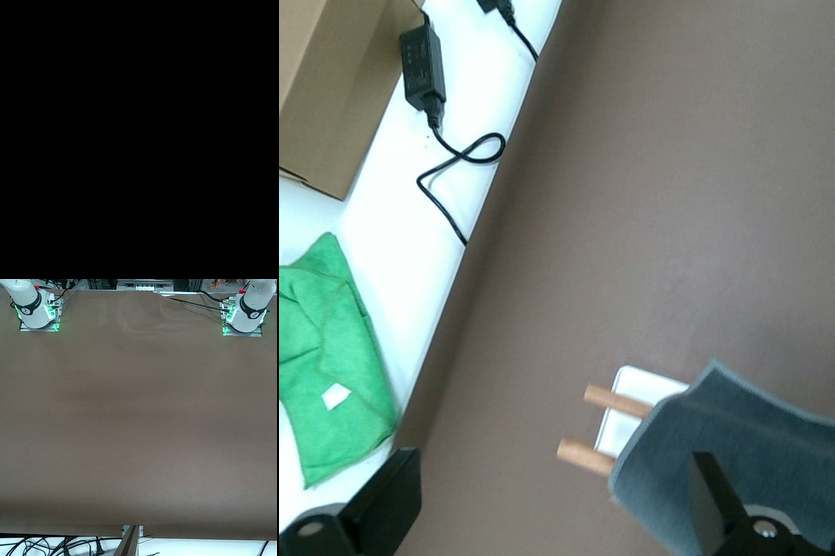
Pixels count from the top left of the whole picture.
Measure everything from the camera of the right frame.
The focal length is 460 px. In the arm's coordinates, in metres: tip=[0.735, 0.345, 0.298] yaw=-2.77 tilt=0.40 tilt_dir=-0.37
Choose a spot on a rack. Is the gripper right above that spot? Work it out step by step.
Rack: at (631, 413)
Going straight down, the gripper lands at: (648, 409)
Error right in the image ~ -0.014 m
Error up in the image ~ -0.004 m
Image right, in the arm's axes = (cos(yaw), sin(yaw)) = (cos(-2.77), sin(-2.77)) = (-0.932, -0.363)
Image up, in the arm's axes = (-sin(yaw), cos(yaw)) = (0.363, -0.932)
Move = error right * image right + error up * image up = -0.014 * (-0.932, -0.363) + (-0.004) * (0.363, -0.932) = (0.012, 0.009) m
Goal = tip + move = (0.735, 0.345) + (0.012, 0.009) = (0.747, 0.354) m
Length of the move = sqrt(0.012**2 + 0.009**2) = 0.015 m
Lined up (within 0.02 m)? 0.015 < 0.02, so yes
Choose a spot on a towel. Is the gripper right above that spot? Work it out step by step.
Towel: at (785, 469)
Going straight down, the gripper lands at: (648, 409)
Error right in the image ~ 0.094 m
Error up in the image ~ -0.040 m
Image right, in the arm's axes = (cos(yaw), sin(yaw)) = (cos(-2.77), sin(-2.77)) = (-0.932, -0.363)
Image up, in the arm's axes = (-sin(yaw), cos(yaw)) = (0.363, -0.932)
Move = error right * image right + error up * image up = 0.094 * (-0.932, -0.363) + (-0.040) * (0.363, -0.932) = (-0.102, 0.003) m
Goal = tip + move = (0.735, 0.345) + (-0.102, 0.003) = (0.633, 0.348) m
Length of the move = sqrt((-0.102)**2 + 0.003**2) = 0.102 m
Lined up (within 0.02 m)? 0.102 >= 0.02, so no
